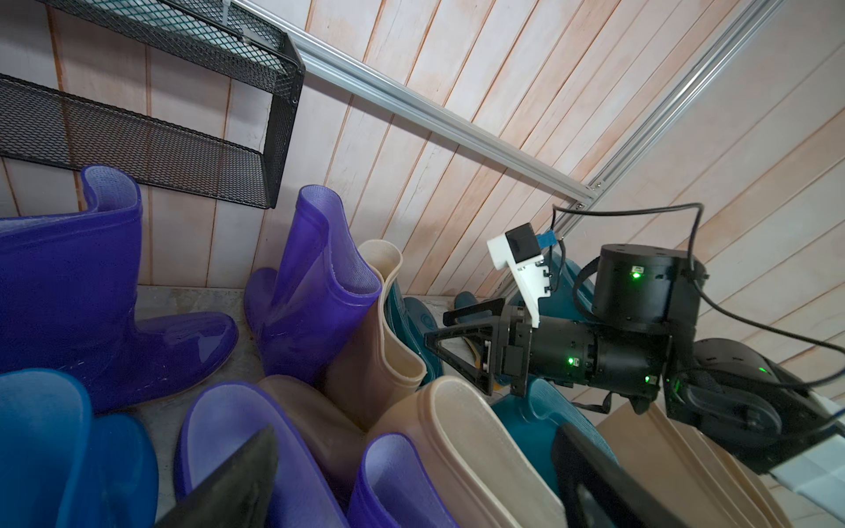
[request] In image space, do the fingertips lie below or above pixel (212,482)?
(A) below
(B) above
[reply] B
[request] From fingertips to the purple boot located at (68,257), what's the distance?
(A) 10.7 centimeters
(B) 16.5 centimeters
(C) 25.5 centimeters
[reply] C
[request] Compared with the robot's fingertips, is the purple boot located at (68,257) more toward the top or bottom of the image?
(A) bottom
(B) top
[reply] B
